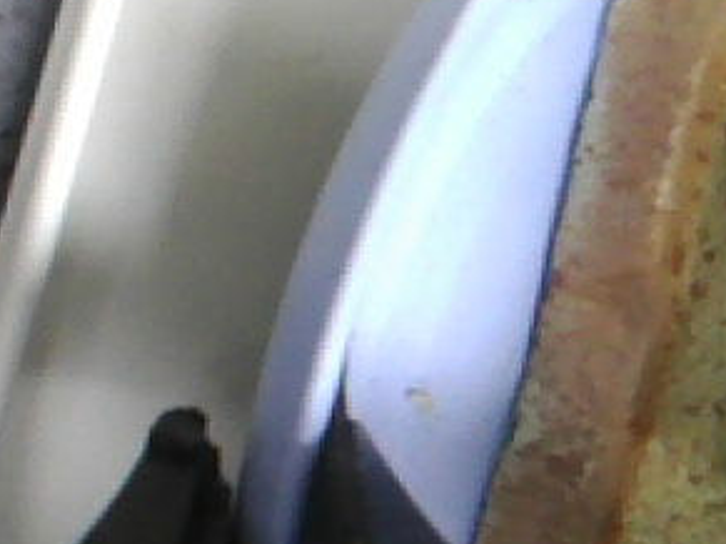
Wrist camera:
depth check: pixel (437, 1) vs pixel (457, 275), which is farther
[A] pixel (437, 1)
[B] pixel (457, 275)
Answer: [B]
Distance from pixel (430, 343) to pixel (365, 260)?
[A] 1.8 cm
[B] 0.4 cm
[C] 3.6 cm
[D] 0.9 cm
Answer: [C]
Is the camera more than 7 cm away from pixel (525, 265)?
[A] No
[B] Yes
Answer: [B]
